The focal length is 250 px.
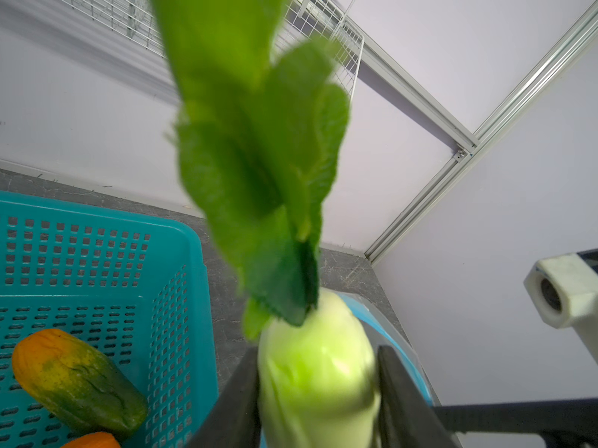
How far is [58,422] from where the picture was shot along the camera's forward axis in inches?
9.44

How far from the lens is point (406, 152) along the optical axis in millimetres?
579

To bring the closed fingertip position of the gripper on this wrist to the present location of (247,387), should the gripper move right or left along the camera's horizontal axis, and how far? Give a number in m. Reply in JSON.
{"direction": "left", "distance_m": 0.020}

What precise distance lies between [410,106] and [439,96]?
0.065 m

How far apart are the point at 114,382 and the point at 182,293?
0.288ft

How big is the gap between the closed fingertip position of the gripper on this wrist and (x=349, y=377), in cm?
2.5

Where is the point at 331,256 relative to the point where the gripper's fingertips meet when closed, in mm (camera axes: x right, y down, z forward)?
(82, 29, 559)

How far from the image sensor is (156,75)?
0.379 meters

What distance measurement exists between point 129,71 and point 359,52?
0.331 metres

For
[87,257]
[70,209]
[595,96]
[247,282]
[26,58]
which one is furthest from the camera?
[595,96]

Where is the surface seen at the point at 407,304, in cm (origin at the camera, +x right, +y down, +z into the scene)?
(29.6, 20.4, 66.4)

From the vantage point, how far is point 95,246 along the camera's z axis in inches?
11.60

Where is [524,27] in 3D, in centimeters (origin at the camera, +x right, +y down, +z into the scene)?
(42.6, -34.8, 44.1)

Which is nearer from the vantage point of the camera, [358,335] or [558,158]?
[358,335]

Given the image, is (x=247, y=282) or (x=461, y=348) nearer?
(x=247, y=282)

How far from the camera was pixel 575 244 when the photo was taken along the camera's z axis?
1.406ft

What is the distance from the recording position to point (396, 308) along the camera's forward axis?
0.687 m

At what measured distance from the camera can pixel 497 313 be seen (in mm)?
505

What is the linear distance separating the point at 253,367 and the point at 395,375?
1.75 inches

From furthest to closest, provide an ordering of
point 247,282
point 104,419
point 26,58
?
point 26,58 > point 104,419 > point 247,282

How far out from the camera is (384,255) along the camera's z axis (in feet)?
2.493

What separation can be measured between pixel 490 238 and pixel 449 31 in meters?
0.404

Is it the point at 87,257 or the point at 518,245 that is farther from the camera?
the point at 518,245

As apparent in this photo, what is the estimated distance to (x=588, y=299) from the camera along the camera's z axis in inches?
4.75

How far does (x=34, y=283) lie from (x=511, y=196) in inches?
31.19

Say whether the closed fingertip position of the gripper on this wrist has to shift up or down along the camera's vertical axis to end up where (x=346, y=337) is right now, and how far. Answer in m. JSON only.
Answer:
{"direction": "up", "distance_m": 0.017}

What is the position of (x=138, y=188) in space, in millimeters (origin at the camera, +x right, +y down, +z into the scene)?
(-291, -61, 480)
